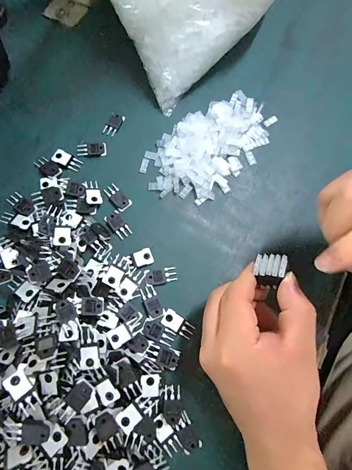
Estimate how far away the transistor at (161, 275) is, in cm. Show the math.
Edges: (146, 280), (176, 272)
Actual span ≈ 3.0 cm
Apparent span = √((176 − 146)² + (280 − 272)²) = 31 px
Focal length ≈ 300 px
Depth = focal length × actual span / apparent span = 300 × 3.0 / 31 = 29.0 cm
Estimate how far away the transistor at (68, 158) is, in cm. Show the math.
Edges: (54, 153), (79, 169)
Actual span ≈ 3.2 cm
Apparent span = √((79 − 54)² + (169 − 153)²) = 30 px
Depth = focal length × actual span / apparent span = 300 × 3.2 / 30 = 32.0 cm
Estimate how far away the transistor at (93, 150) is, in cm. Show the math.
Edges: (76, 150), (106, 149)
Actual span ≈ 3.3 cm
Apparent span = √((106 − 76)² + (150 − 149)²) = 30 px
Depth = focal length × actual span / apparent span = 300 × 3.3 / 30 = 33.0 cm
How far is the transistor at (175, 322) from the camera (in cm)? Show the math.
Edges: (162, 315), (193, 333)
Actual span ≈ 3.2 cm
Apparent span = √((193 − 162)² + (333 − 315)²) = 36 px
Depth = focal length × actual span / apparent span = 300 × 3.2 / 36 = 26.7 cm
